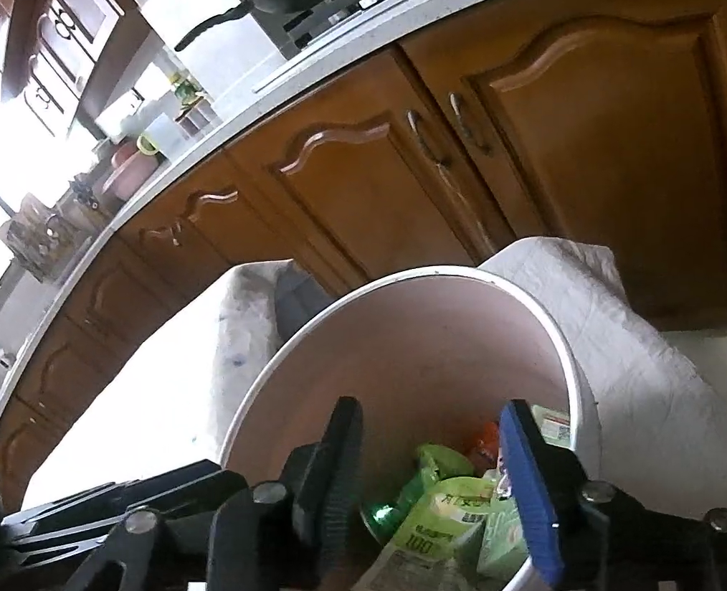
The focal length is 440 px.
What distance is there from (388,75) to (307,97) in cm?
15.3

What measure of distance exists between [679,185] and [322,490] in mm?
619

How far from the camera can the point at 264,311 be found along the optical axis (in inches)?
17.48

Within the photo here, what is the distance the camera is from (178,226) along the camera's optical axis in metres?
1.18

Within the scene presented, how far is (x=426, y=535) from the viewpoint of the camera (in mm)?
230

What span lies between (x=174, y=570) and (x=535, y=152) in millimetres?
620

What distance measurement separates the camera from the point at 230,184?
0.94 metres

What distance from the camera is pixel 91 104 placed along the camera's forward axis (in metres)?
1.59

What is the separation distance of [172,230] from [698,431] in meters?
1.31

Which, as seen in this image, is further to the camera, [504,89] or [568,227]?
[568,227]

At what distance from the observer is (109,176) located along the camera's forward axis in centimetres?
179.4

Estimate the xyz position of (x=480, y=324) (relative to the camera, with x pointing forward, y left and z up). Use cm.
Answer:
(24.2, -6.5, -1.6)

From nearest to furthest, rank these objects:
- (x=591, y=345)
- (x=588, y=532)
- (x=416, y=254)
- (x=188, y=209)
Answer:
(x=588, y=532) → (x=591, y=345) → (x=416, y=254) → (x=188, y=209)

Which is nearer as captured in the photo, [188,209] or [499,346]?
[499,346]

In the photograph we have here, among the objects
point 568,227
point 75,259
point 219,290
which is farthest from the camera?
point 75,259

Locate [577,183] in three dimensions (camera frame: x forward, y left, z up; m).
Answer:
(0.569, -0.304, 0.164)

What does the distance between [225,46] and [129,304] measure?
0.97 m

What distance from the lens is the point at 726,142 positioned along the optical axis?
39.3 cm

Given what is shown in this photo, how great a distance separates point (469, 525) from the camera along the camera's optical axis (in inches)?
8.73

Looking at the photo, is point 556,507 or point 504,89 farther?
point 504,89

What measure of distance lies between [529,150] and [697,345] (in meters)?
0.53

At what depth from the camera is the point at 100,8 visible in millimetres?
946

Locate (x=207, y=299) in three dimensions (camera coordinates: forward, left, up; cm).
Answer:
(49.1, 18.1, -0.4)
